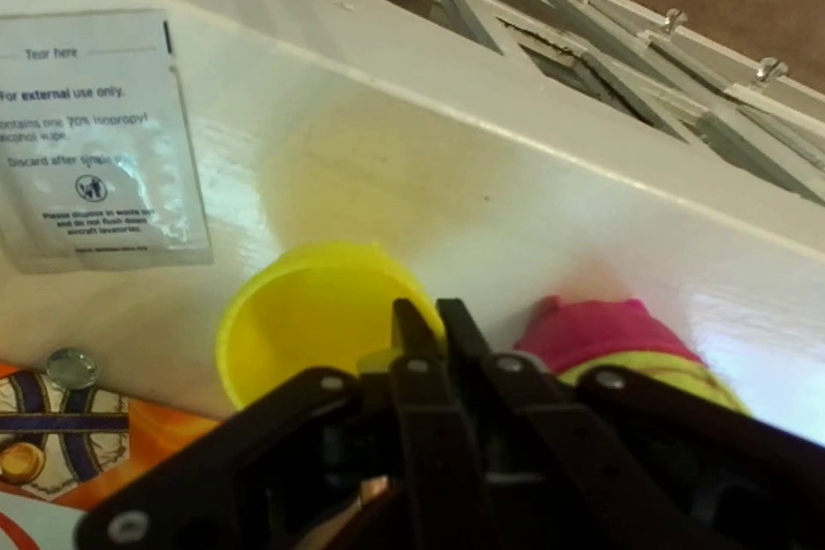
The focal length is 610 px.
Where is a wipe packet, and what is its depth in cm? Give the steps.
Location: (68, 138)
Edge pixels: (40, 14), (88, 268)
Size in pixels = sqrt((88 - 40)**2 + (268 - 14)**2) = 258 px
True size ~ 7.7 cm
Distance = focal length * true size / size in pixels = 610 * 7.7 / 258 = 18.2 cm
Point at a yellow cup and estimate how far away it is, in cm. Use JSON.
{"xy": [302, 314], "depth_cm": 18.7}
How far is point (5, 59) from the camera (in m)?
0.16
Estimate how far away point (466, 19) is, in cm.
40.2
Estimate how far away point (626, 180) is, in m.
0.18
